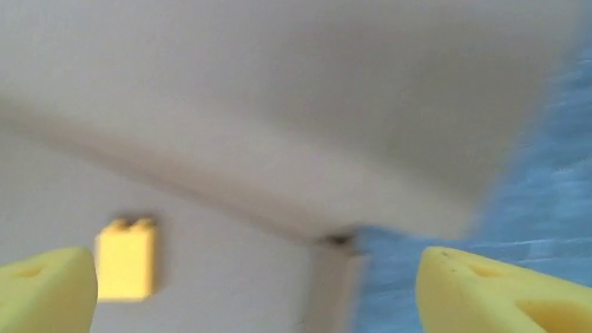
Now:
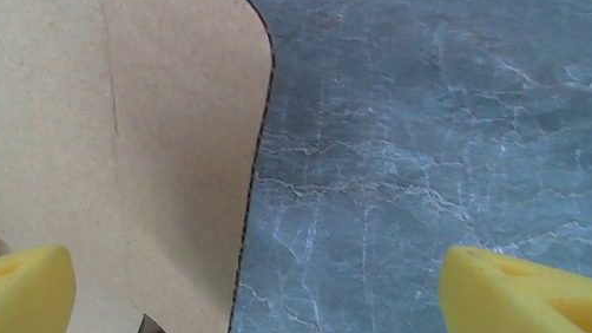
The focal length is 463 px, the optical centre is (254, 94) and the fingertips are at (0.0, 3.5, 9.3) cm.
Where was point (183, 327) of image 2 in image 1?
[422, 217]
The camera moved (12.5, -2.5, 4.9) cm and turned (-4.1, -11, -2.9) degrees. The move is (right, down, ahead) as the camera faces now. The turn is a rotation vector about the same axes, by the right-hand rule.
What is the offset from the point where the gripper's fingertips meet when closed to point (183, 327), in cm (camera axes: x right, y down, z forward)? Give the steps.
Same point in image 1: (422, 217)
Lens distortion: small
Without the rotation = (422, 217) rotated by (4.1, 11, 2.9) degrees = (521, 203)
Parallax in x = 521 - 183 = 338 px
Pixels from centre = 521 - 254 = 267 px
Depth = (focal length * move right - pixels from centre * move ahead) / parallax = (463 * 12.5 - 267 * 4.9) / 338 = (5787.5 - 1308.3) / 338 = 4479.2 / 338 = 13.3 cm
Right of the camera = (x - centre x) * depth / focal length = (183 - 254) * 13.3 / 463 = -2.0 cm
Down from the camera = (y - centre y) * depth / focal length = (327 - 94) * 13.3 / 463 = 6.7 cm
From the fingertips = (right, down, depth) - fingertips = (-2.0, 6.7, 13.3) - (0.0, 3.5, 9.3) = (-2.0, 3.2, 4.0) cm
Between the fingers? no
